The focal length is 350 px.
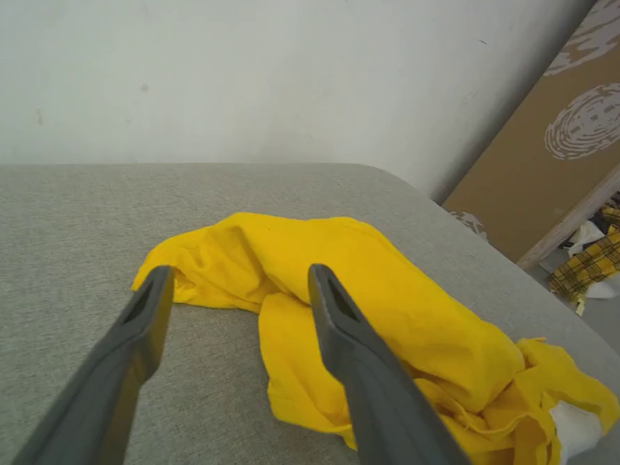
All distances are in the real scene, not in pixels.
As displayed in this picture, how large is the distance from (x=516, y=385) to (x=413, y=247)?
20.2 cm

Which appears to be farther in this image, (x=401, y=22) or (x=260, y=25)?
(x=401, y=22)

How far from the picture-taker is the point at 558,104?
0.794 meters

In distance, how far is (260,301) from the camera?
0.239m

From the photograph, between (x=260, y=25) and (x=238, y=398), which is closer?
(x=238, y=398)

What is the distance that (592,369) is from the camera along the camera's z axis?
1.284ft

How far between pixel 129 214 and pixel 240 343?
5.78 inches

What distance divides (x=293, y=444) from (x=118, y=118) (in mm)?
416

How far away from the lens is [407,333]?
221 millimetres

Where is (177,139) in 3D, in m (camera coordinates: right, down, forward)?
(-0.193, -0.135, 0.482)

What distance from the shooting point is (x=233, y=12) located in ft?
1.366

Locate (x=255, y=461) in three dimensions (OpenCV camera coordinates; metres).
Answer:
(-0.027, 0.114, 0.172)

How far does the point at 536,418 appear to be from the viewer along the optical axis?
8.54 inches

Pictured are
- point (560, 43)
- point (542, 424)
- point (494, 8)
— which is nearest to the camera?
point (542, 424)

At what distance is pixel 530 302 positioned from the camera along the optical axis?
45.2 centimetres

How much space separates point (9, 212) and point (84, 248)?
68 mm

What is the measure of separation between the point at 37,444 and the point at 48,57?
41.8 centimetres

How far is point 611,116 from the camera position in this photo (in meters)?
0.714

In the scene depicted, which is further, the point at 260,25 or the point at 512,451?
the point at 260,25

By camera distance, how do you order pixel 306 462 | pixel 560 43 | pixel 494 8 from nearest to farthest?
1. pixel 306 462
2. pixel 494 8
3. pixel 560 43

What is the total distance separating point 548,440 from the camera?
8.35 inches

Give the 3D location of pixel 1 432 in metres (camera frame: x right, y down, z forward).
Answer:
(-0.132, 0.087, 0.128)

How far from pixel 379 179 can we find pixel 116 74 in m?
0.409
